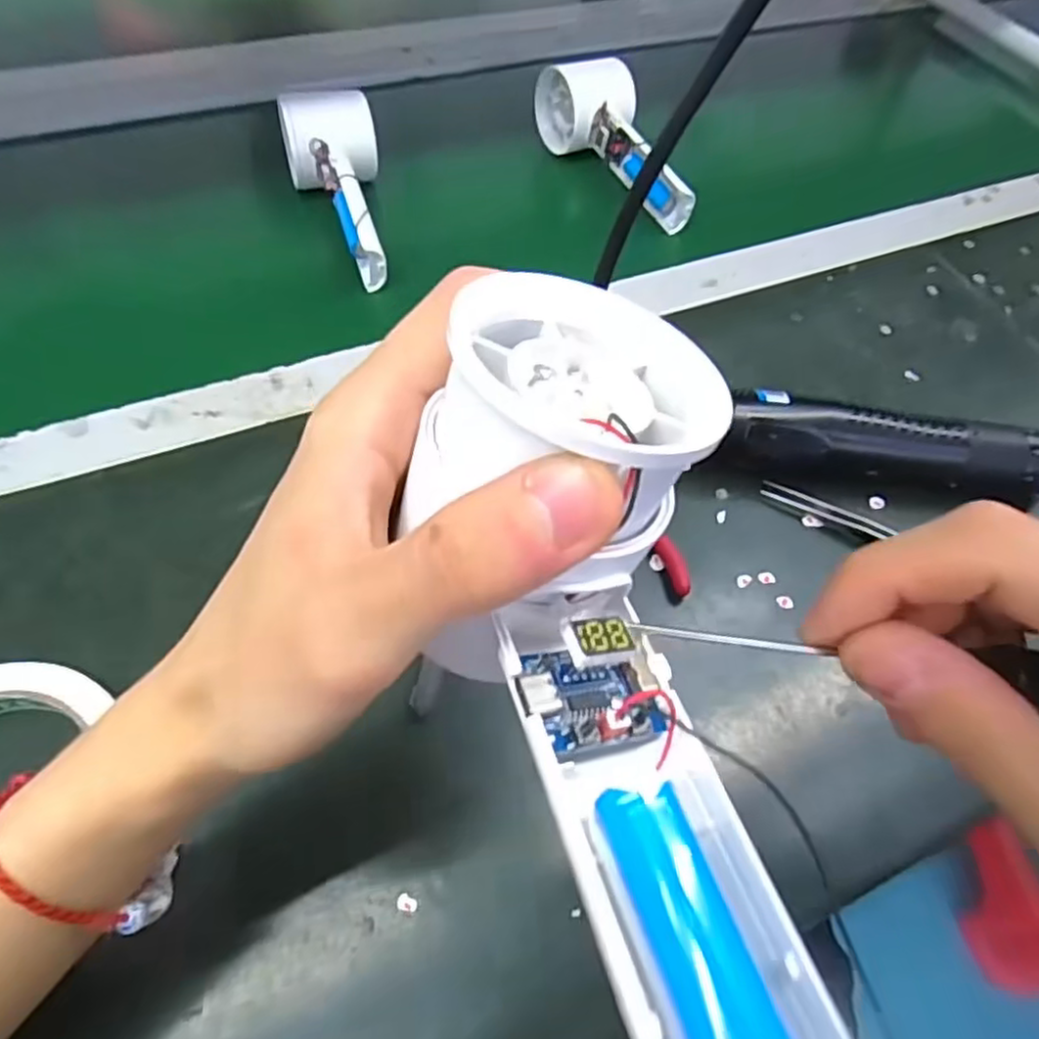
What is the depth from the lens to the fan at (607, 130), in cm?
50.5
